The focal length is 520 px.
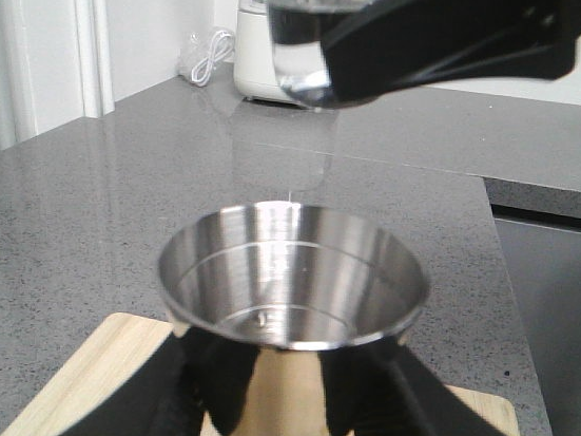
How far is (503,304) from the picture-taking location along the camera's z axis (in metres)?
0.465

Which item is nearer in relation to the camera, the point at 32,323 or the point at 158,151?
the point at 32,323

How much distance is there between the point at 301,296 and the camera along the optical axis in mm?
114

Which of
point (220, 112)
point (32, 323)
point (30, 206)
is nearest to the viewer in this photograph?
point (32, 323)

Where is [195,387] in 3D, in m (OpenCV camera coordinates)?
(-0.017, 0.031, 0.096)

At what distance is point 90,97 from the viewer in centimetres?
82.4

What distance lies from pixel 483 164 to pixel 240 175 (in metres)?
0.382

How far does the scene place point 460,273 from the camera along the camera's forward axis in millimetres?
504

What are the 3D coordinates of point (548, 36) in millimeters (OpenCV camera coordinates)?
(75, -53, 152)

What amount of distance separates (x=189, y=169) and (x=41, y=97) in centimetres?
25.6

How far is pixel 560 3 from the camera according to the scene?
5.83 inches

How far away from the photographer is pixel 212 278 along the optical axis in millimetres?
109

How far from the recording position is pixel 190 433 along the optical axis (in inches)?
3.72

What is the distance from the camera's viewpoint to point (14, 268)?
17.40 inches

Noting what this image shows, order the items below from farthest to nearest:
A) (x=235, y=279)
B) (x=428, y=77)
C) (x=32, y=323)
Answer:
(x=32, y=323) > (x=428, y=77) > (x=235, y=279)

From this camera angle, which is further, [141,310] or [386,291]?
[141,310]

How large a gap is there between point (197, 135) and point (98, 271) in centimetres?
38.5

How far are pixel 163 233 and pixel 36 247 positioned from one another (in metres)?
0.114

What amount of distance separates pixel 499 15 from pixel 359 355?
11.3 centimetres

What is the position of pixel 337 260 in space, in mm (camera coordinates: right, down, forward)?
(10, 9, 110)

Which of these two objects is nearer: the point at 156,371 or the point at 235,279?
the point at 156,371

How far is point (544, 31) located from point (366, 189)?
0.518m

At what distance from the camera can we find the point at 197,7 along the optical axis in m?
1.165
